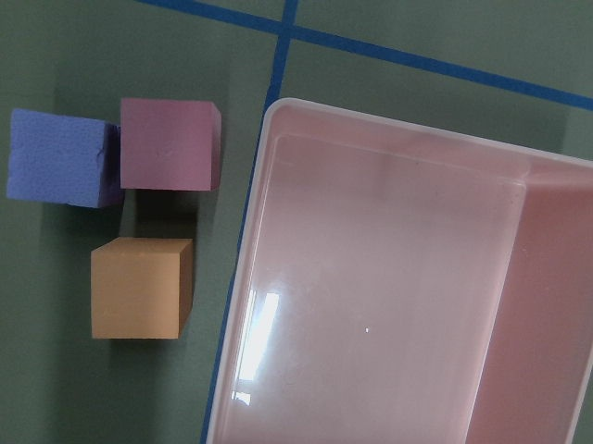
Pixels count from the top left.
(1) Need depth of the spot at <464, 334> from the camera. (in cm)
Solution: About 38.3 cm.
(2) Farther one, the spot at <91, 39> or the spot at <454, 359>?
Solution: The spot at <454, 359>.
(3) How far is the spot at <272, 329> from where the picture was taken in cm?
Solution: About 36.8 cm.
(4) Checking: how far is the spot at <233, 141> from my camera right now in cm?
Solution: About 34.8 cm.
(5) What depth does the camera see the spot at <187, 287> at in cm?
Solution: About 33.5 cm.
